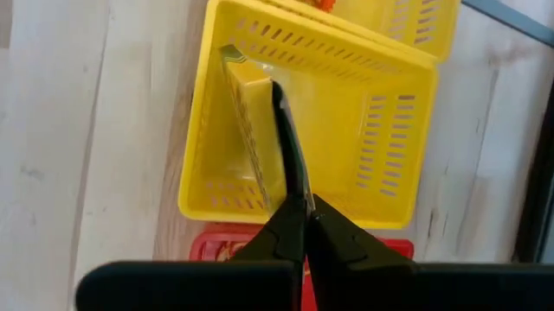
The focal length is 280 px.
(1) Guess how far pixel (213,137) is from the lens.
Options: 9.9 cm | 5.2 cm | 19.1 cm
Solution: 19.1 cm
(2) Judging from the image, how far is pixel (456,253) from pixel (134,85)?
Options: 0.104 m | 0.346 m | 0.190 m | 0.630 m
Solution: 0.346 m
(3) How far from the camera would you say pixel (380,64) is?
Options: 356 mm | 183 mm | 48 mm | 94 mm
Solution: 183 mm
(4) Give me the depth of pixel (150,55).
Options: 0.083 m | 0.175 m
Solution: 0.175 m
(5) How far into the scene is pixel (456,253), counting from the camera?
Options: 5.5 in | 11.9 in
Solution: 11.9 in
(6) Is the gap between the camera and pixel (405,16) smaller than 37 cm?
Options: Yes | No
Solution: Yes
